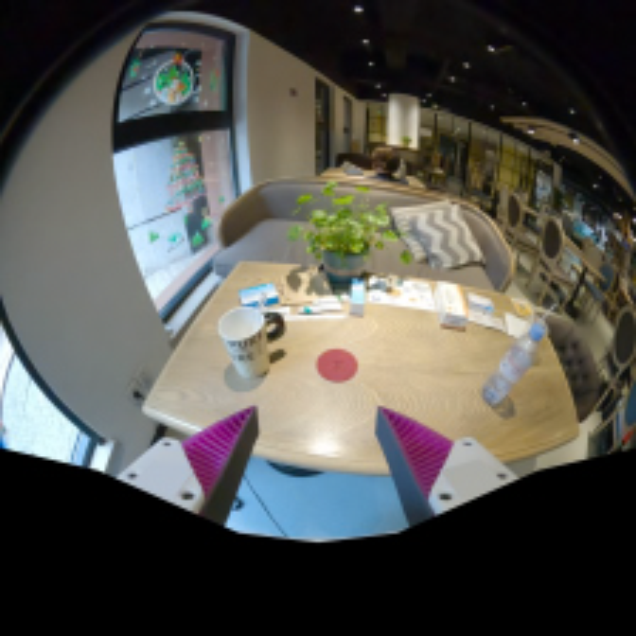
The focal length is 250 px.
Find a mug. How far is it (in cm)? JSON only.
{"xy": [251, 353], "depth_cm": 45.2}
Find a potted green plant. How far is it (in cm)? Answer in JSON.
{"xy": [342, 234], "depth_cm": 64.6}
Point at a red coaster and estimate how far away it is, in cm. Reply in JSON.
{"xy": [333, 364], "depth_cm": 54.0}
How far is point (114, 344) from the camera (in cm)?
72.6
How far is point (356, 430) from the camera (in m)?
0.425
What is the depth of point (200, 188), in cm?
132.9
